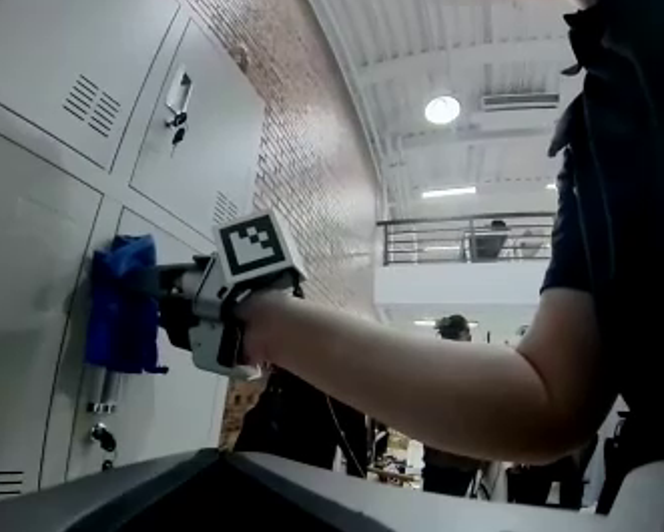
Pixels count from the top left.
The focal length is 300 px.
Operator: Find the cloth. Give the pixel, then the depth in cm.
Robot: (121, 306), 26.3 cm
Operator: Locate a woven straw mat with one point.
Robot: I don't see any woven straw mat in this image.
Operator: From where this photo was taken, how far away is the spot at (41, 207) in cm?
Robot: 20.4 cm.
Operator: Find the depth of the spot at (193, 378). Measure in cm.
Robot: 40.6 cm.
